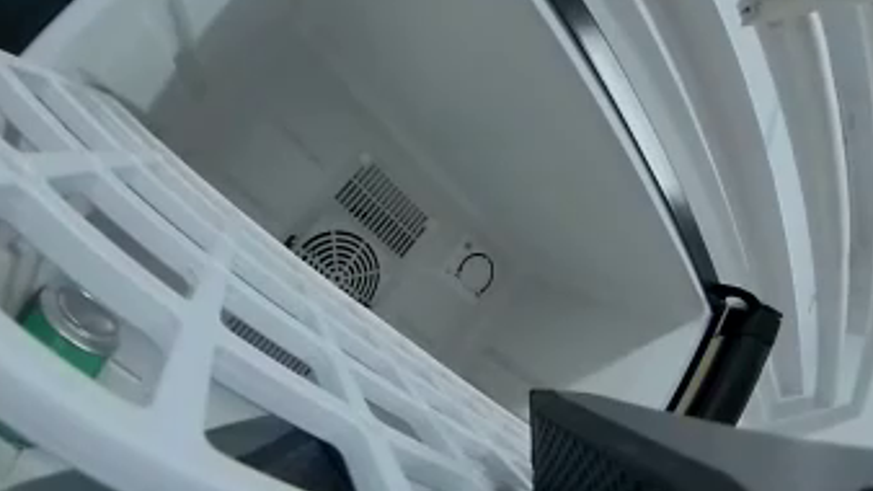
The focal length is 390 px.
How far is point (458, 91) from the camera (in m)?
0.237
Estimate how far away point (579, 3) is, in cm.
16.5
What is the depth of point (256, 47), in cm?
26.5
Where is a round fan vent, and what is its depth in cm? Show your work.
Position in the image: (337, 254)
Edges: (314, 234), (378, 282)
Size in the image = √((378 - 314)² + (282 - 234)²) = 80 px
Real size ≈ 7.0 cm
Distance = focal length · real size / size in the image = 390 · 7.0 / 80 = 34.1 cm
